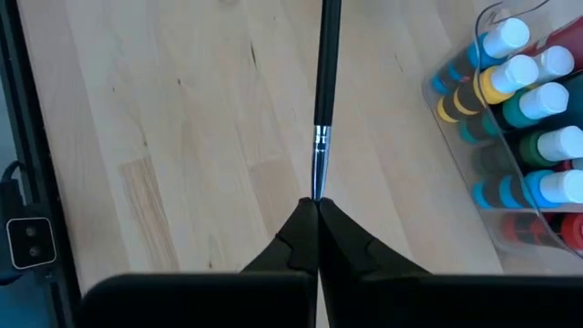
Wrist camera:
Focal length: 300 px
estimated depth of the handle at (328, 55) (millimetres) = 94
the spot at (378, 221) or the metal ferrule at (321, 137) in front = metal ferrule at (321, 137)
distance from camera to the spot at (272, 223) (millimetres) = 311
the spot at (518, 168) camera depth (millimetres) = 274
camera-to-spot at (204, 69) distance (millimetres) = 331
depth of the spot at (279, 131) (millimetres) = 327
